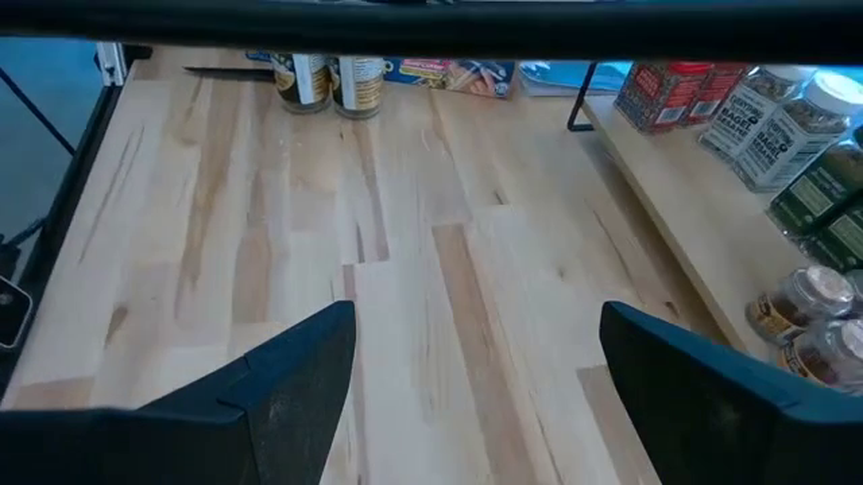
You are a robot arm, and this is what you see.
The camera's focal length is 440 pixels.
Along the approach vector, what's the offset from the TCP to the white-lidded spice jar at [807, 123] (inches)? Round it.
12in
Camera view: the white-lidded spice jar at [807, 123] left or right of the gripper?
right
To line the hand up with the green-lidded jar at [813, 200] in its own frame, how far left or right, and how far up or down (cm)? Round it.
right by 31cm; down by 4cm
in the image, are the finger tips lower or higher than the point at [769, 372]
higher
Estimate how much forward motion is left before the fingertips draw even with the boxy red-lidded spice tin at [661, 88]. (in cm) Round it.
37cm
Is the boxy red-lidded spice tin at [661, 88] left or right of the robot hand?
right
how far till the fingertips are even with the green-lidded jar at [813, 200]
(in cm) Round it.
27cm
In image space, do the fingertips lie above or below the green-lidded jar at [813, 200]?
below
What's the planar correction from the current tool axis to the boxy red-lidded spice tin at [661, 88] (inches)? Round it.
right by 8in; up by 2in
